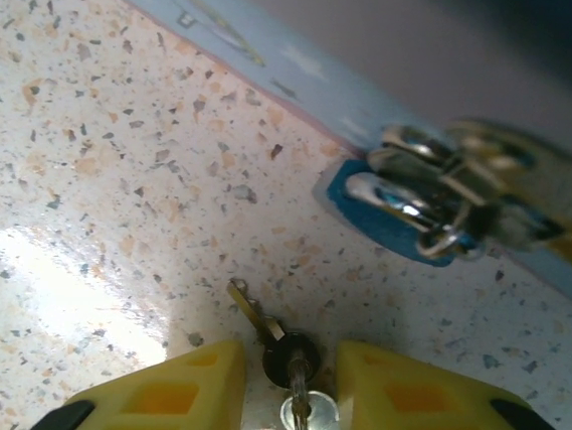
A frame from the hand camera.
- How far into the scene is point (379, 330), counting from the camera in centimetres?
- 9.4 cm
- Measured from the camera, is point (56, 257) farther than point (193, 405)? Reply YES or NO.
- YES
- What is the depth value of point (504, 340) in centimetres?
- 9.4 cm
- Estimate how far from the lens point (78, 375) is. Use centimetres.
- 9.5 cm
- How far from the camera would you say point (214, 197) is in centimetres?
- 9.1 cm
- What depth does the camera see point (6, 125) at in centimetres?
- 8.9 cm
